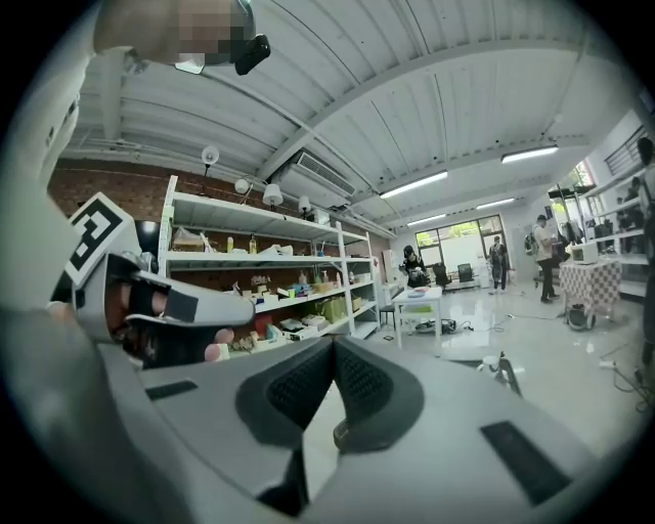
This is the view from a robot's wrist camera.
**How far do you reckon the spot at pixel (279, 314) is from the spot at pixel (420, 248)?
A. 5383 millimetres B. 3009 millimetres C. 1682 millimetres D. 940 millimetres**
A.

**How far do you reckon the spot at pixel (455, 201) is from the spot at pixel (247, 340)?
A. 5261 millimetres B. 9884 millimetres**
A.

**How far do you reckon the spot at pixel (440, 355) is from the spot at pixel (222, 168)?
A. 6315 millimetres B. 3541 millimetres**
B.

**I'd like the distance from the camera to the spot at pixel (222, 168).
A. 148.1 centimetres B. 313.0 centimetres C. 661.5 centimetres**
A.

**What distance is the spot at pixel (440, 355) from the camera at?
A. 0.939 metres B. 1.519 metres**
B.

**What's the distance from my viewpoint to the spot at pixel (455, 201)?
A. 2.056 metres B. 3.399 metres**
B.

